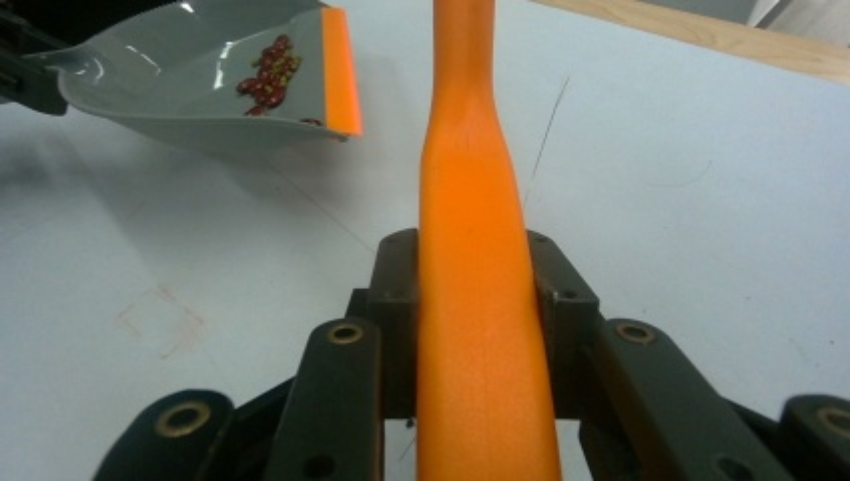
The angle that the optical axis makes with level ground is 49°.
